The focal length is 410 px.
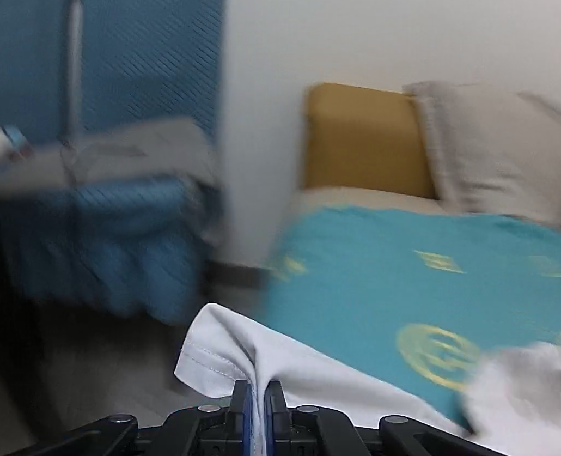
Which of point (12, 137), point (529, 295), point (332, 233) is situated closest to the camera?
point (529, 295)

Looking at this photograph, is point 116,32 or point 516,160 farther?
point 116,32

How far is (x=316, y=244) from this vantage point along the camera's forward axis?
511 mm

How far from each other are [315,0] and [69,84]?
610 mm

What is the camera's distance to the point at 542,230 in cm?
59.1

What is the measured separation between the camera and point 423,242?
52.6 cm

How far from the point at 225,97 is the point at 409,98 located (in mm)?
412

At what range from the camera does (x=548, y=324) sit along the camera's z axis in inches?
14.74

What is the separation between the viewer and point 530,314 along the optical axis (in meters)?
0.39

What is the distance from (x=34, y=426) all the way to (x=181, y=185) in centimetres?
41.9

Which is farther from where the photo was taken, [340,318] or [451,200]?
[451,200]

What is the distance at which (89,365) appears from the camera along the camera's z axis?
74.6 cm

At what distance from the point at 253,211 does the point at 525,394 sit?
0.81m

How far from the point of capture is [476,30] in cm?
77.0

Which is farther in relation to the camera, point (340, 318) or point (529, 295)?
point (529, 295)

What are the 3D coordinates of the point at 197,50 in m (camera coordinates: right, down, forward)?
(-0.176, -0.403, 0.839)

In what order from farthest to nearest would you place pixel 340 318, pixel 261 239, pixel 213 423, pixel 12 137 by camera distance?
1. pixel 261 239
2. pixel 12 137
3. pixel 340 318
4. pixel 213 423

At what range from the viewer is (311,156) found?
0.80 metres

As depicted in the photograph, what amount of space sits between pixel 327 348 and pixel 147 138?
61.3cm

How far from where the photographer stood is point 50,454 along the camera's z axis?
67mm

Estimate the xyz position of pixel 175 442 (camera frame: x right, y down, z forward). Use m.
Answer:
(-0.023, 0.046, 0.077)

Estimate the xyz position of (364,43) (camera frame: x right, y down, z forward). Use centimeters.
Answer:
(18.6, -41.2, 82.3)

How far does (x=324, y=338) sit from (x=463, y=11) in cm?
81.9
